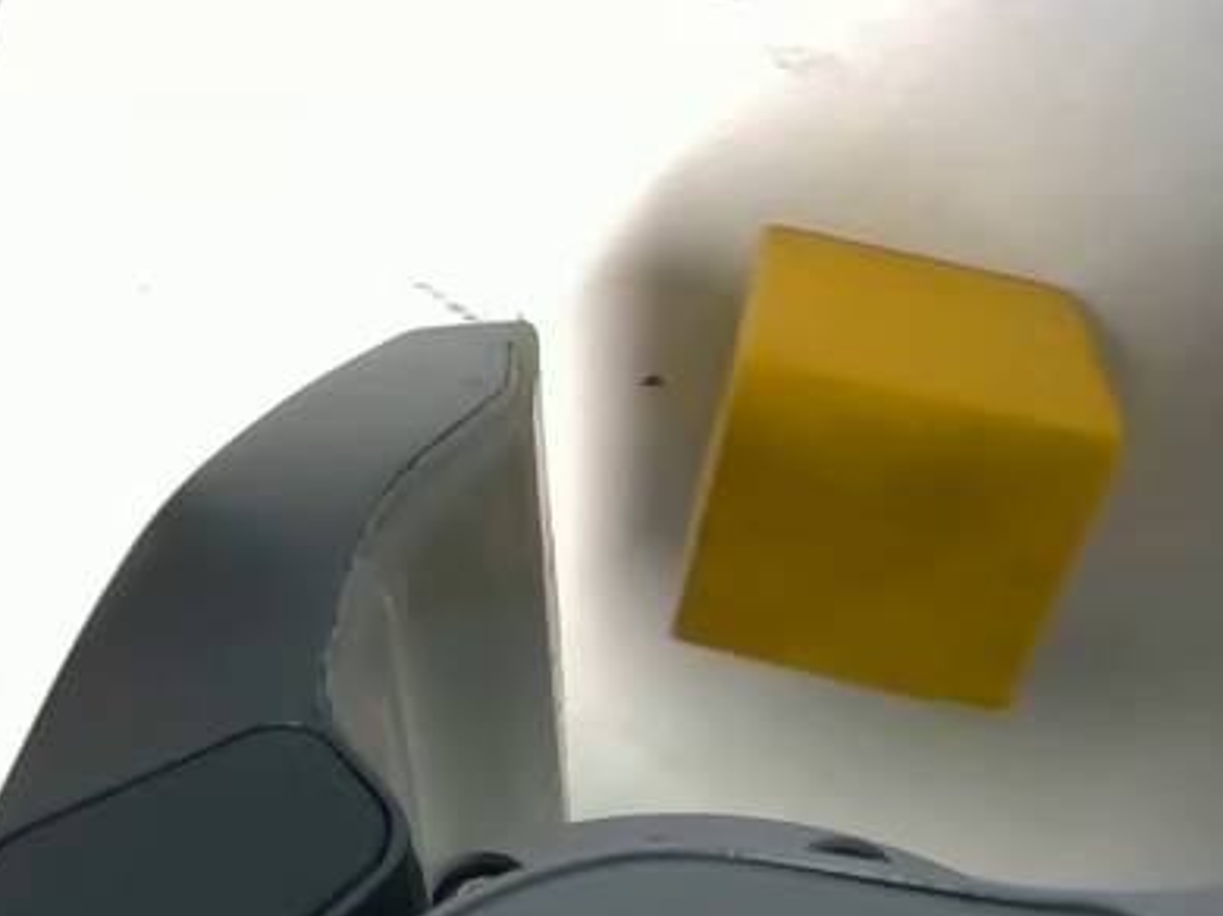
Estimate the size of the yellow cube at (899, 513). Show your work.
Real size ≈ 5.4 cm
Edges: (859, 686), (958, 265)
Apparent size = sqrt((958 - 859)^2 + (686 - 265)^2) = 432 px
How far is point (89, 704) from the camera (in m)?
0.079
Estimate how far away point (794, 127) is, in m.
0.155
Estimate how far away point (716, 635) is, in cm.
14.7
